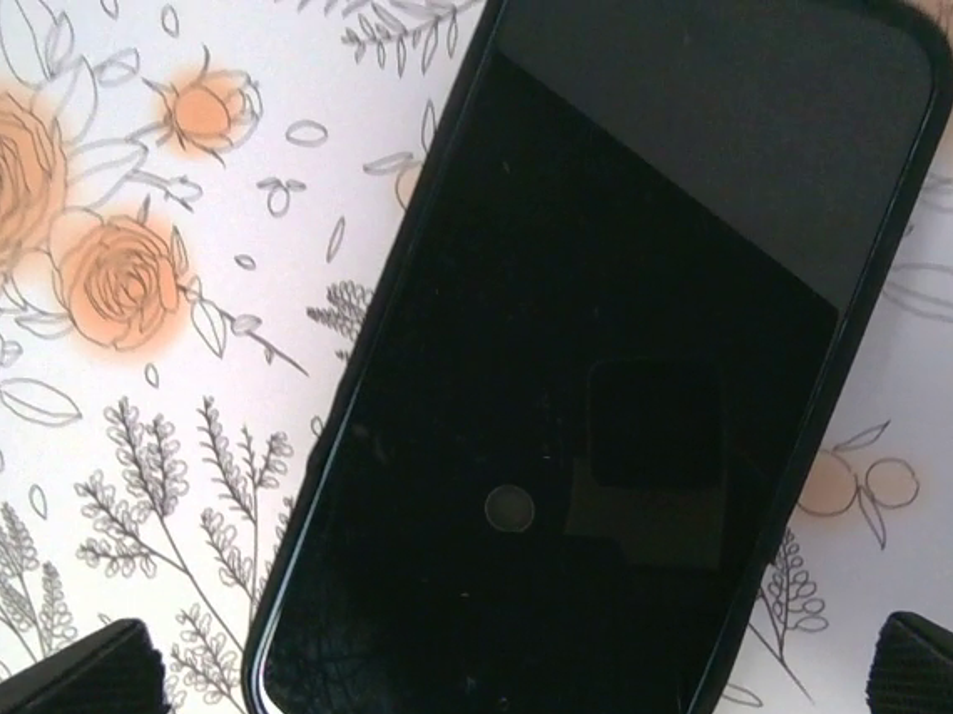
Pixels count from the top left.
<question>To get the tool pointing straight at the black phone case seen at column 945, row 84, which way do I go and by how much?</question>
<answer>0.065m to the right and 0.070m up.</answer>
<question>Would the black phone case seen at column 945, row 84 remain out ahead of the end effector after it moves 0.02m forward?</question>
<answer>Yes.</answer>
